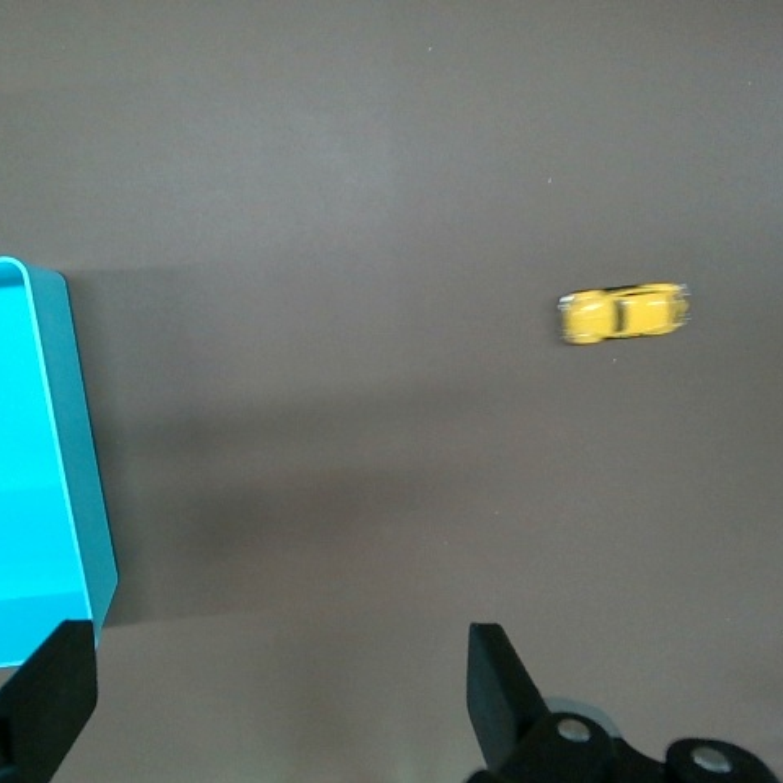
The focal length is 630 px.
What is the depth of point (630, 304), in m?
0.56
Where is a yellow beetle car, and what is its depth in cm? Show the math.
Position in the image: (651, 309)
Endpoints: (561, 319), (688, 306)
Size in the image = sqrt((688 - 561)**2 + (319 - 306)**2) = 128 px
True size ~ 12.1 cm
Distance from the camera = focal length * true size / size in the image = 630 * 12.1 / 128 = 59.6 cm
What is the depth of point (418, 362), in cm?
57.8
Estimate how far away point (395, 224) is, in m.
0.55
